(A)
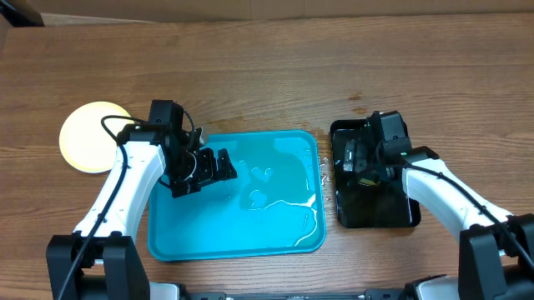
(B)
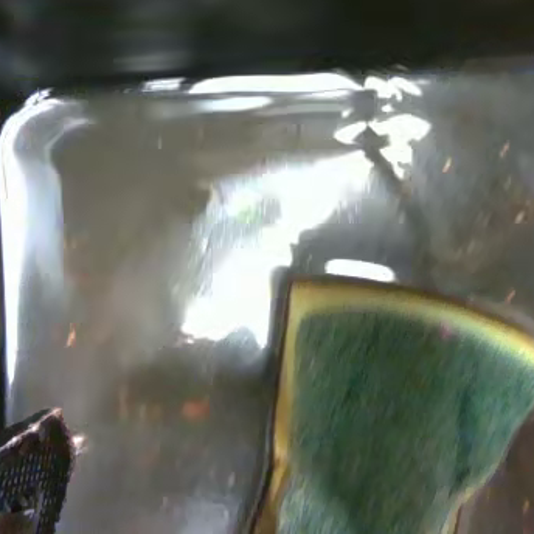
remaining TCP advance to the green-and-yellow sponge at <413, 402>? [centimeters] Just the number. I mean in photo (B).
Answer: 1.5
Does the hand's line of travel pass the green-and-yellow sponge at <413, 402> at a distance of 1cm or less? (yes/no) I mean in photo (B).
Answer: No.
